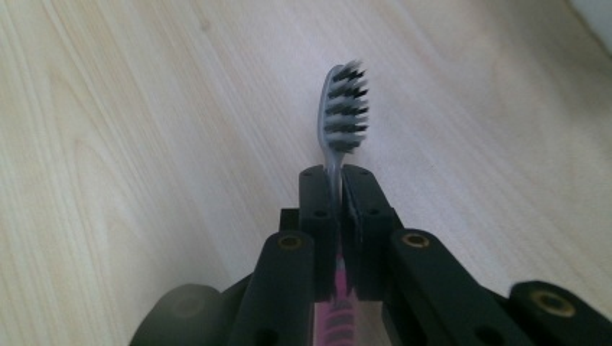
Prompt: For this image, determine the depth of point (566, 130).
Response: 12.2cm.

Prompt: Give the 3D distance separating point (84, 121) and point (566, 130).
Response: 21.5cm.

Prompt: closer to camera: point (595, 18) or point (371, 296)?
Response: Point (371, 296).

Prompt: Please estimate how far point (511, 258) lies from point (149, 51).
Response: 18.6cm.

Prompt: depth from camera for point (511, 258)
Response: 11.7cm.

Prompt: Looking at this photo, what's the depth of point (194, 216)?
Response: 13.8cm.

